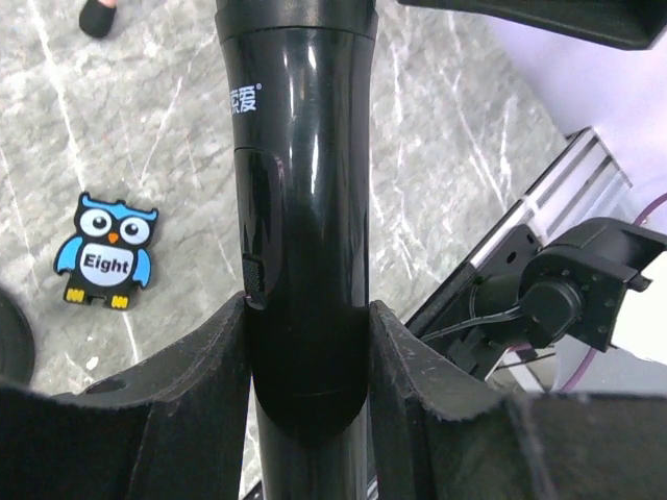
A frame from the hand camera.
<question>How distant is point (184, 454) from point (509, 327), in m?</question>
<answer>0.334 m</answer>
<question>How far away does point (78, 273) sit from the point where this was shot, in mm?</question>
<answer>272 mm</answer>
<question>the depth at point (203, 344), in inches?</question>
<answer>3.9 in</answer>
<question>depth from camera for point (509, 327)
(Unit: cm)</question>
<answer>35.9 cm</answer>
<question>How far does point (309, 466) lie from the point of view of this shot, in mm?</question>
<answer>128 mm</answer>
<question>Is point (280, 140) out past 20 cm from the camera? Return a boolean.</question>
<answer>False</answer>
